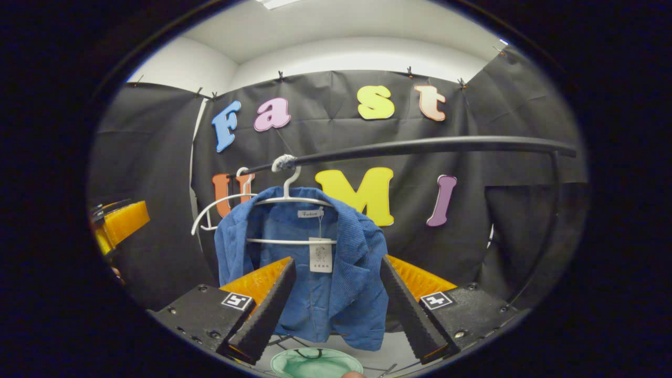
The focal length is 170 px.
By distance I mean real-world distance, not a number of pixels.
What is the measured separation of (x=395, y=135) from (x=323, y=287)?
0.763 metres

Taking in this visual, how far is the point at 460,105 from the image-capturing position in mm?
721

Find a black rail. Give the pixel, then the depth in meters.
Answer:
(419, 147), 0.150 meters

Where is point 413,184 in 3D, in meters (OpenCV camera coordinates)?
(0.360, -0.045, 0.728)

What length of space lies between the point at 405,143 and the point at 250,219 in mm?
297

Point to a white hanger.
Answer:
(286, 197)

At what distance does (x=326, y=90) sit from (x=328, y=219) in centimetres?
81.1

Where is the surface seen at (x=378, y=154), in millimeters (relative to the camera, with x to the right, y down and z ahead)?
(48, -50, 182)

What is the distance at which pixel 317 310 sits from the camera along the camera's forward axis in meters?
0.315

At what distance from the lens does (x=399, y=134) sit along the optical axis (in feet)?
2.415

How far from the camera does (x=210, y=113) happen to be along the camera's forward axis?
2.381ft

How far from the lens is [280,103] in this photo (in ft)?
2.457

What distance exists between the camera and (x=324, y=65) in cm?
77.4

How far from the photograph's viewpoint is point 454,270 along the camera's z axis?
71.4 centimetres

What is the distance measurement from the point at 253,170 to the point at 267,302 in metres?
0.386

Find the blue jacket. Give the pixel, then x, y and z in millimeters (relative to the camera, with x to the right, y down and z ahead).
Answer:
[310,273], at (-57, 196, 321)

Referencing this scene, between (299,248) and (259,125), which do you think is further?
(259,125)

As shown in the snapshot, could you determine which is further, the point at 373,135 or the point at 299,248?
the point at 373,135

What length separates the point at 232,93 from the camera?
0.745m

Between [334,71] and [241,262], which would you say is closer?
[241,262]
